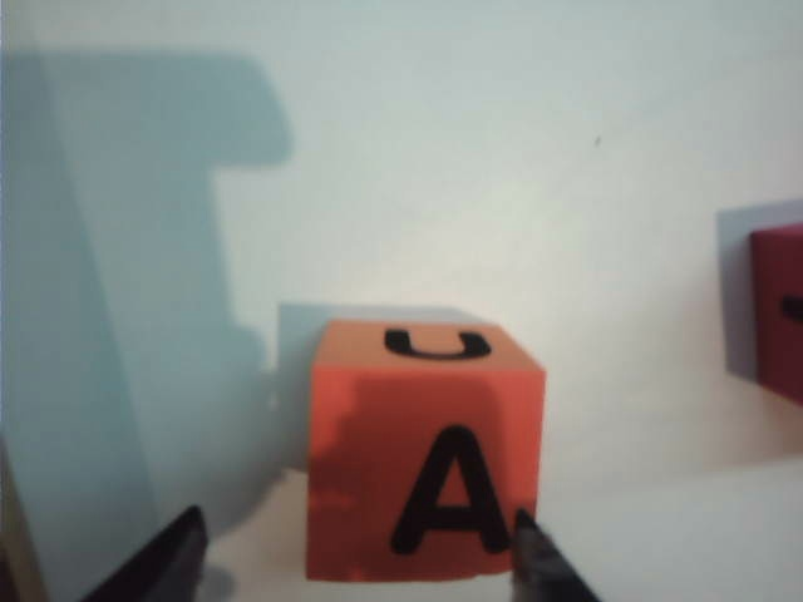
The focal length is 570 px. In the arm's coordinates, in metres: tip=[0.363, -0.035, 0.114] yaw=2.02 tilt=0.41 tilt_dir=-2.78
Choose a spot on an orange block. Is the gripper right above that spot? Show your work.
Orange block: at (424, 423)
Going straight down, the gripper lands at: (364, 463)
Gap right in the picture ≈ 0.013 m
Gap up in the picture ≈ 0.009 m
Picture right, in the arm's axes = (cos(yaw), sin(yaw)) = (cos(2.02), sin(2.02)) = (-0.434, 0.901)
Picture up, in the arm's axes = (-sin(yaw), cos(yaw)) = (-0.901, -0.434)
Move = gap right × picture right + gap up × picture up = 0.013 × (-0.434, 0.901) + 0.009 × (-0.901, -0.434) = (-0.014, 0.008) m
New position = tip + move = (0.363, -0.035) + (-0.014, 0.008) = (0.349, -0.027) m
Length of the move = √((-0.014)² + 0.008²) = 0.016 m
Lined up (within 0.02 m)? 0.016 < 0.02, so yes
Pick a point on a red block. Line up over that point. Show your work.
Red block: at (779, 245)
Going straight down, the gripper lands at: (364, 463)
Gap right in the picture ≈ 0.116 m
Gap up in the picture ≈ 0.050 m
Picture right, in the arm's axes = (cos(yaw), sin(yaw)) = (cos(2.02), sin(2.02)) = (-0.434, 0.901)
Picture up, in the arm's axes = (-sin(yaw), cos(yaw)) = (-0.901, -0.434)
Move = gap right × picture right + gap up × picture up = 0.116 × (-0.434, 0.901) + 0.050 × (-0.901, -0.434) = (-0.095, 0.083) m
New position = tip + move = (0.363, -0.035) + (-0.095, 0.083) = (0.268, 0.048) m
Length of the move = √((-0.095)² + 0.083²) = 0.126 m
Lined up before the move (within 0.02 m)? 0.126 ≥ 0.02, so no
